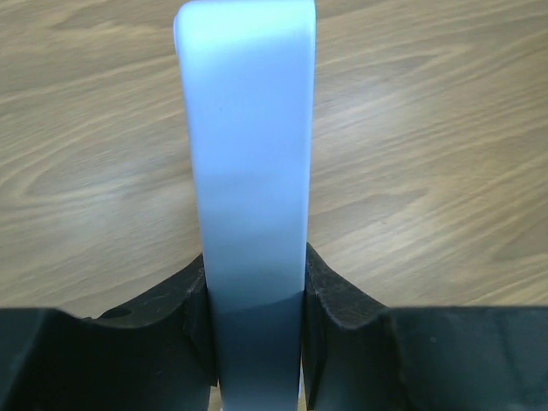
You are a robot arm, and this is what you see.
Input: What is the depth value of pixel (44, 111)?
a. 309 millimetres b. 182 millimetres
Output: b. 182 millimetres
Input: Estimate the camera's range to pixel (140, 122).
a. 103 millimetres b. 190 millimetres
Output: b. 190 millimetres
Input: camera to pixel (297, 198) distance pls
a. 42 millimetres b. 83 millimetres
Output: b. 83 millimetres
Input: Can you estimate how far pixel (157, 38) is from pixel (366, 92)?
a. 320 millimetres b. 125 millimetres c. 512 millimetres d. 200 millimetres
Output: b. 125 millimetres
